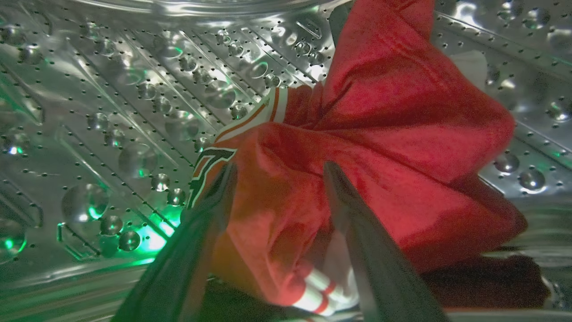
Camera-to-point 369,76 range? [centimetres] Digits only.
=> 17.5
Estimate how far from the lens point 427,95 is. [centimetres] Digits only.
=> 16.7
Need depth of point 408,14 from the camera. [centimetres] Digits only.
=> 18.3
Guess how far point 338,70 is from the lens. [centimetres] Digits only.
=> 18.3
How far back from the lens is point 392,58? [centimetres] Digits only.
=> 17.6
